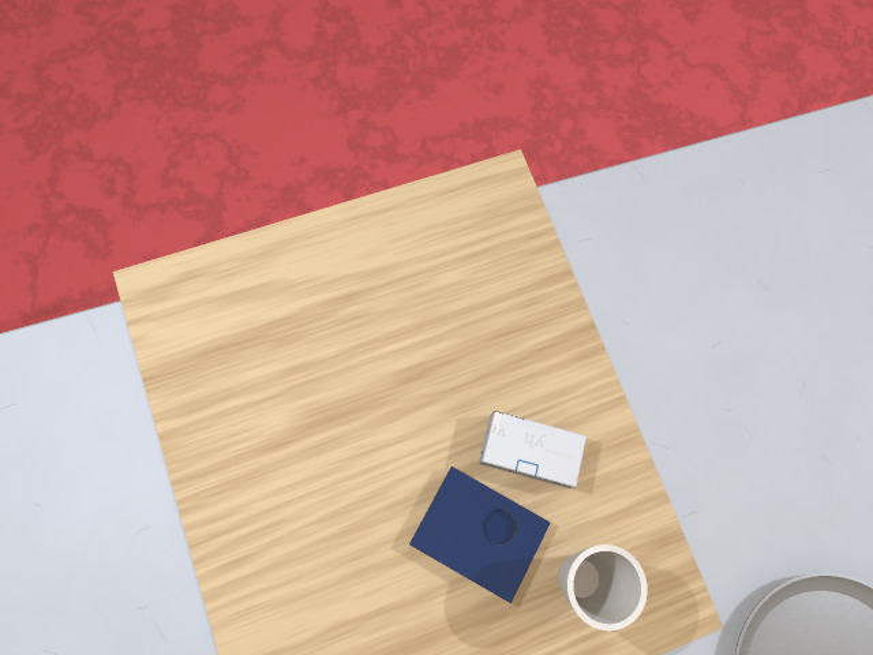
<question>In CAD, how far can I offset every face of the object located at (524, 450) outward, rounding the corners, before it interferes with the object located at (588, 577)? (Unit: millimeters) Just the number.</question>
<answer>46</answer>
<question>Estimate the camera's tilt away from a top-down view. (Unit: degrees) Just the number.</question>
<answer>15</answer>
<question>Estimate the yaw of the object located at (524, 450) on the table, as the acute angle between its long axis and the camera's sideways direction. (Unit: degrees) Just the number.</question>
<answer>15</answer>
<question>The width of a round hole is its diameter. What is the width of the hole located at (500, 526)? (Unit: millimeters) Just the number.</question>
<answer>27</answer>
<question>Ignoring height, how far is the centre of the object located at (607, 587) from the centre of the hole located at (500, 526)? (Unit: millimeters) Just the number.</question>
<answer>76</answer>
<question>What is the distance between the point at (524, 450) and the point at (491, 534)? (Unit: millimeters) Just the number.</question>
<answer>70</answer>
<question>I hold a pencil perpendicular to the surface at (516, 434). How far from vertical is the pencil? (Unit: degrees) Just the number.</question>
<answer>0</answer>
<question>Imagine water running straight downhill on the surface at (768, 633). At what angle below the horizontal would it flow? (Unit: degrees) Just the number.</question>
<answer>0</answer>
